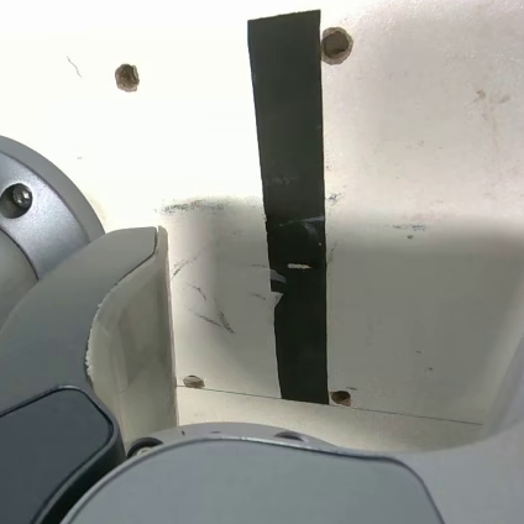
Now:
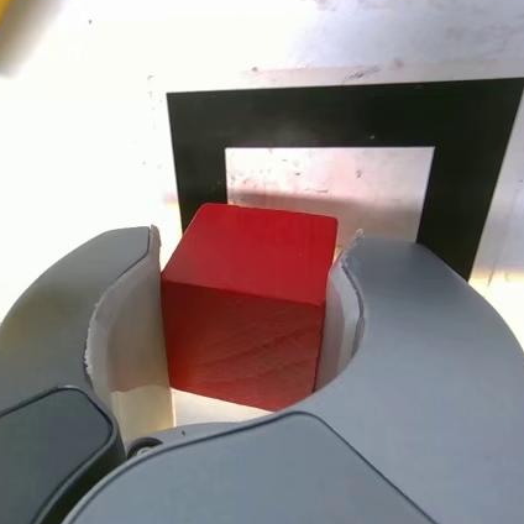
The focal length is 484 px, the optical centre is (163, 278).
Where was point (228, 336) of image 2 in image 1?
out of view
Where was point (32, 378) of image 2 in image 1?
on the gripper
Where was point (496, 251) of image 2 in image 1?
out of view
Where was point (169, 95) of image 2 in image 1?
out of view
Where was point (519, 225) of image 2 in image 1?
out of view
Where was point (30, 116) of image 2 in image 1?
out of view
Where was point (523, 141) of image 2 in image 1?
out of view
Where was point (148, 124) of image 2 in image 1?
out of view
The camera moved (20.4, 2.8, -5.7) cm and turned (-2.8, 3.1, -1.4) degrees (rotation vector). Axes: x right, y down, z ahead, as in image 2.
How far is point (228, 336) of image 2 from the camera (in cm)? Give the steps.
Match in image 1: out of view, so can't triangulate
Estimated depth ≈ 11.8 cm
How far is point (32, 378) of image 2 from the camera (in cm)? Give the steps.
Match in image 1: it moves with the camera, so can't triangulate
Estimated depth ≈ 7.8 cm
